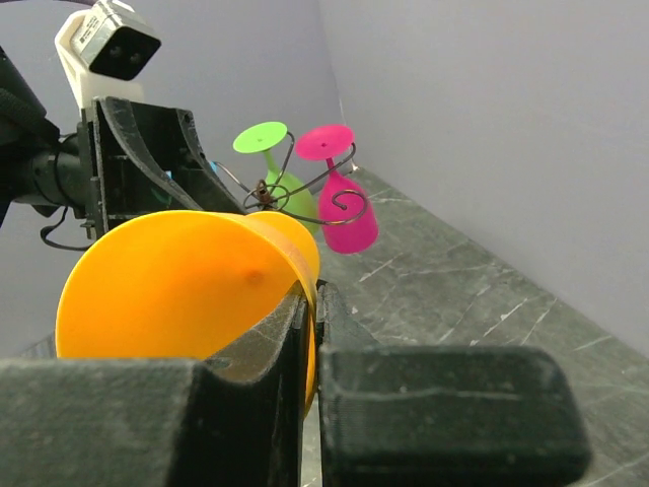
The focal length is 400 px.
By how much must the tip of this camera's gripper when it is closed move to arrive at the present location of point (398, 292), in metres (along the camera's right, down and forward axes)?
(0.123, 0.078, 0.578)

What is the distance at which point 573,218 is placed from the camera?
552 millimetres

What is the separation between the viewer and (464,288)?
0.71 m

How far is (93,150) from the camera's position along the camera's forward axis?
0.843 feet

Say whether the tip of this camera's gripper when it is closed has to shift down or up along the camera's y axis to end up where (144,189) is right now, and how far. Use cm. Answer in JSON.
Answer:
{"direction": "up", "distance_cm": 5.1}

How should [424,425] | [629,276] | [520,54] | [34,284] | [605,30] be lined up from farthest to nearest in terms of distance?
1. [34,284]
2. [629,276]
3. [520,54]
4. [605,30]
5. [424,425]

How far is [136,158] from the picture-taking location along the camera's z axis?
0.841 feet

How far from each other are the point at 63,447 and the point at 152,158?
0.27 meters

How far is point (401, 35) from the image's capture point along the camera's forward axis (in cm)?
63.5

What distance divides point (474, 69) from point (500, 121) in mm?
81

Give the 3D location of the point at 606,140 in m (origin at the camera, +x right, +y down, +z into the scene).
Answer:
(0.314, -0.114, 0.451)

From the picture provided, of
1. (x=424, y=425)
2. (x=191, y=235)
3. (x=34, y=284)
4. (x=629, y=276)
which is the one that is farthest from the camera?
(x=34, y=284)

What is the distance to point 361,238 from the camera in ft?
1.87

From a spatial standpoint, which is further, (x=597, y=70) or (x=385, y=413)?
(x=597, y=70)

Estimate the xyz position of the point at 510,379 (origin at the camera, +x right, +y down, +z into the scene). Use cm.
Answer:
(1.5, 1.2, 3.3)

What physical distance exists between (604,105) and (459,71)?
20.9 cm

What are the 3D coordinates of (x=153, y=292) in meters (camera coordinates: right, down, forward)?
(-0.073, 0.021, 0.161)

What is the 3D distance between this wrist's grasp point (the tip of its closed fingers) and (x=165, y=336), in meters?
0.07

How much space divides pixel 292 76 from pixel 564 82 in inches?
20.27

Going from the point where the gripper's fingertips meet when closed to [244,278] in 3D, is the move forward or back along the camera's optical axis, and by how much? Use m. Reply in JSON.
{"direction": "forward", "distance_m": 0.036}

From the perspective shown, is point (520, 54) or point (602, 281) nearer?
point (520, 54)

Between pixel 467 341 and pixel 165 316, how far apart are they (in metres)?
0.57

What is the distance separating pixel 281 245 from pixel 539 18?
0.47m

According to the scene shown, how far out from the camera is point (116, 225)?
0.854 feet

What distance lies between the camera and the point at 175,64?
2.198ft

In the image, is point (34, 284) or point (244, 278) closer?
point (244, 278)

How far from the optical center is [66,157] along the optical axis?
0.936 feet
